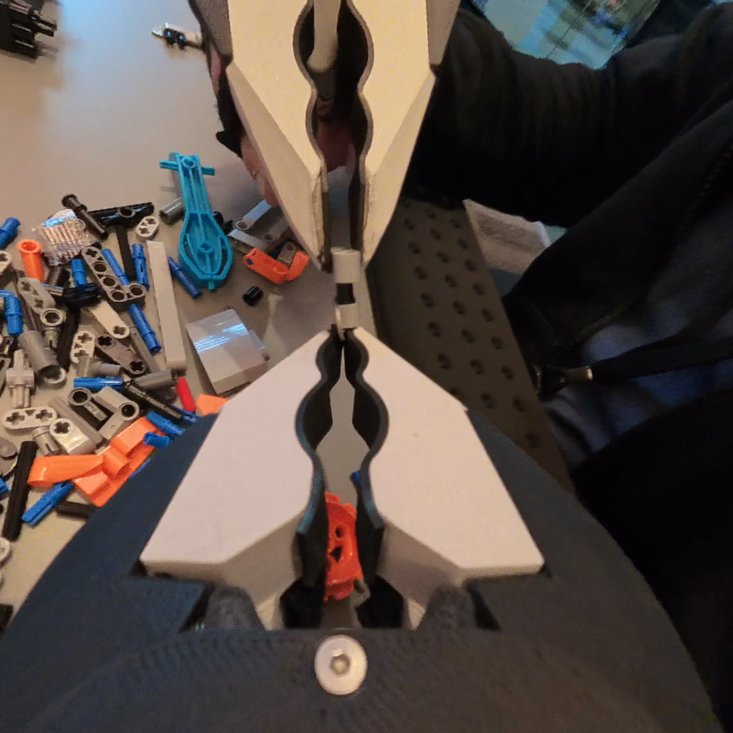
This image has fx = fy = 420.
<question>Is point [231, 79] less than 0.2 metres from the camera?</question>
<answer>Yes</answer>
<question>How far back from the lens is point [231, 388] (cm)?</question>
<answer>About 17.3 centimetres</answer>
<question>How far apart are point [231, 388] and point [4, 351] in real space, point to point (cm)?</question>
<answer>About 8.1 centimetres</answer>
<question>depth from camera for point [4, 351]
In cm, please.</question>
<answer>About 14.6 centimetres</answer>
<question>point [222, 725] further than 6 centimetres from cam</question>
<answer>No</answer>
